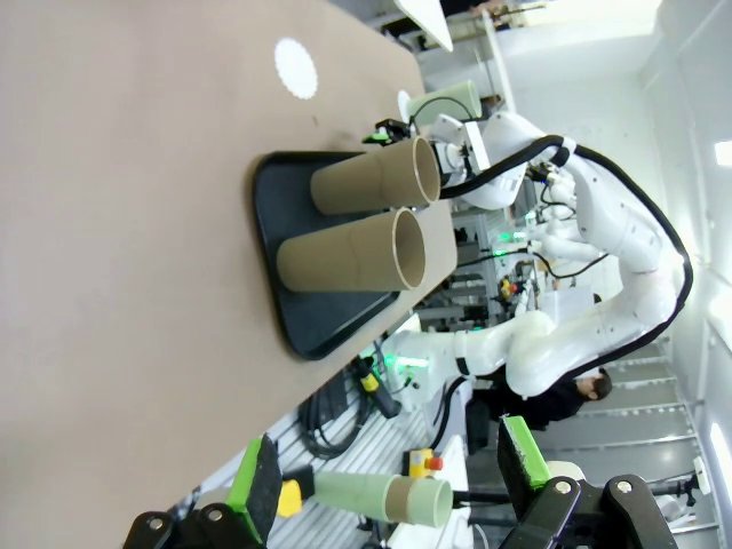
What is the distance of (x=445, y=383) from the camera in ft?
3.439

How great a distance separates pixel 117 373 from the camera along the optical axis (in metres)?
0.294

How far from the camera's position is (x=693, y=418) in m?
3.099

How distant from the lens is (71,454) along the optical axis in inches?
9.59

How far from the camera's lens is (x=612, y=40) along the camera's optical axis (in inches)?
115.78

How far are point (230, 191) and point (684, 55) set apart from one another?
4.219m

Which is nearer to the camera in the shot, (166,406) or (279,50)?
(166,406)

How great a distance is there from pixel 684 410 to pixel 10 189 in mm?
4788

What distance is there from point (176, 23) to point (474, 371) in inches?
35.48

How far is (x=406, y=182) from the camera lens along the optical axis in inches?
18.67

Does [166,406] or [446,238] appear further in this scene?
[446,238]

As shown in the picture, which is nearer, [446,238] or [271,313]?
[271,313]

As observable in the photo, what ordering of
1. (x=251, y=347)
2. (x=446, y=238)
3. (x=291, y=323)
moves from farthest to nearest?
(x=446, y=238)
(x=291, y=323)
(x=251, y=347)

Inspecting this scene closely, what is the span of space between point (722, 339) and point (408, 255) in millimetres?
3906

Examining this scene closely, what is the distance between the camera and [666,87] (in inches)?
124.13

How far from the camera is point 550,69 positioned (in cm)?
359.7

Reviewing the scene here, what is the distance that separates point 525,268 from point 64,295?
2.623 meters

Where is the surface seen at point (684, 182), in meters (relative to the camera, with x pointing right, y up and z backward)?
(3.242, 1.008, -3.265)

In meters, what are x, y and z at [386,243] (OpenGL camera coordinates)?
(0.019, 0.037, -0.397)

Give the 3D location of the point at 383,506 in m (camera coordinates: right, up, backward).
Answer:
(0.030, -0.377, -0.631)

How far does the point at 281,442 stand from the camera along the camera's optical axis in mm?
668

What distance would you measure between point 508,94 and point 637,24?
158.2 cm

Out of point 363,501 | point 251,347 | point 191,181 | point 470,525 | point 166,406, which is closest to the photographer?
point 166,406
